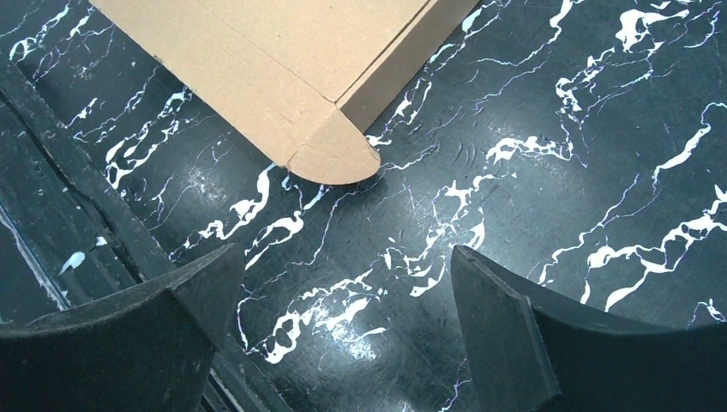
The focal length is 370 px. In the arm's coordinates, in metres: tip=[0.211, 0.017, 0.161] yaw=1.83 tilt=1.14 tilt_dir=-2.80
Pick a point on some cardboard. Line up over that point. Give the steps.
Cardboard: at (298, 66)
Where the gripper would land: (384, 281)
Error right in the image ≈ -0.053 m
Error up in the image ≈ 0.154 m
Image right, in the arm's axes = (cos(yaw), sin(yaw)) = (cos(1.83), sin(1.83)) = (-0.256, 0.967)
Image up, in the arm's axes = (-sin(yaw), cos(yaw)) = (-0.967, -0.256)
Move = error right * image right + error up * image up = -0.053 * (-0.256, 0.967) + 0.154 * (-0.967, -0.256) = (-0.135, -0.091) m
Target = tip + move = (0.211, 0.017) + (-0.135, -0.091) = (0.076, -0.074) m
Distance to move = sqrt((-0.135)^2 + (-0.091)^2) = 0.163 m
Already lined up (within 0.02 m)? 0.163 >= 0.02, so no
